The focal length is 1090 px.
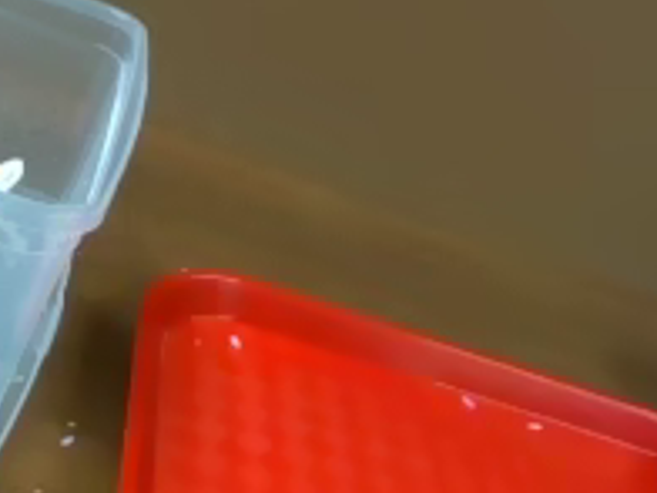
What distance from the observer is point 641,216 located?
2.199 ft

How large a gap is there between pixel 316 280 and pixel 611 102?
210 mm

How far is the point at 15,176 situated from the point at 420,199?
290 millimetres

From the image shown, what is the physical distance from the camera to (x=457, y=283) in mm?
607

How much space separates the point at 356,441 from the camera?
0.439m

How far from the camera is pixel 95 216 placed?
28.6 centimetres

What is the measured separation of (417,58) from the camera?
0.613 meters

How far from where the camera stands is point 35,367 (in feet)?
1.227

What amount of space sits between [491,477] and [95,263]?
187mm

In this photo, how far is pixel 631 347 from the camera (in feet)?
2.073

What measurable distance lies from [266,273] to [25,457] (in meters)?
0.198

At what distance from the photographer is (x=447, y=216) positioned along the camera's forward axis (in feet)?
2.168

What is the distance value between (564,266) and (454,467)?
260mm

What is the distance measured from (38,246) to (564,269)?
45.5 centimetres

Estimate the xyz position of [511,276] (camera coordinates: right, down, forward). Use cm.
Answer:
(10.1, 1.7, 64.4)

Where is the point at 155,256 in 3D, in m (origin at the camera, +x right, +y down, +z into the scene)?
(-0.080, 0.005, 0.494)

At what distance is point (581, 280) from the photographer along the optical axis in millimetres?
683

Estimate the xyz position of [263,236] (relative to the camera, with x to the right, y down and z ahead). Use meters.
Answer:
(-0.035, -0.005, 0.555)
